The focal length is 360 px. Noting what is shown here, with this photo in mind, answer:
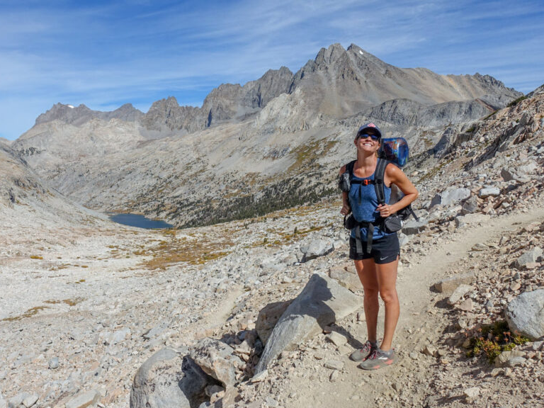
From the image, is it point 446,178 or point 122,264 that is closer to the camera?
point 446,178

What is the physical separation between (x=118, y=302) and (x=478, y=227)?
21.0 meters

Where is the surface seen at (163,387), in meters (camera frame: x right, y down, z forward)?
(-2.73, 4.67, 9.44)

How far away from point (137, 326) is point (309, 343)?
12.2m

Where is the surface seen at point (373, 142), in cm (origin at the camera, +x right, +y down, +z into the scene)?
(170, -103, 588)

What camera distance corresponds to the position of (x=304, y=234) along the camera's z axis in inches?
1380

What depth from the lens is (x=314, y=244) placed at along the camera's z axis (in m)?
18.3

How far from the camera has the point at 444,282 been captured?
8.18 meters

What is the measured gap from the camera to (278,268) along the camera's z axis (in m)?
18.4

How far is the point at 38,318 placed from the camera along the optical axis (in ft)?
70.3

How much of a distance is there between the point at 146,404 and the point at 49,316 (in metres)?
15.4

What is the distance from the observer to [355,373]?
20.9 ft

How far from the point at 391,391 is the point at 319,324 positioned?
2.37 m

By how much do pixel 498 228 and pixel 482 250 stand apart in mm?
2074

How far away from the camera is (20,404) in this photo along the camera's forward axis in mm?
12821

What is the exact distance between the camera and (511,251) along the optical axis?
8740mm

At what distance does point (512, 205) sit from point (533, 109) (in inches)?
1012

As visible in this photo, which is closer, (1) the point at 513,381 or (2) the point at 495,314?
(1) the point at 513,381

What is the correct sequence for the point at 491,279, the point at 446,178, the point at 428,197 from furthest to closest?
the point at 446,178
the point at 428,197
the point at 491,279

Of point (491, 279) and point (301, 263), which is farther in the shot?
point (301, 263)

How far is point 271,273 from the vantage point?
17.8m

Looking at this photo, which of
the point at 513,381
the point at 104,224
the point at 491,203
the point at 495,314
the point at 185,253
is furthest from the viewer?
the point at 104,224

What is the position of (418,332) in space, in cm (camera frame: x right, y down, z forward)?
(293, 256, 696)
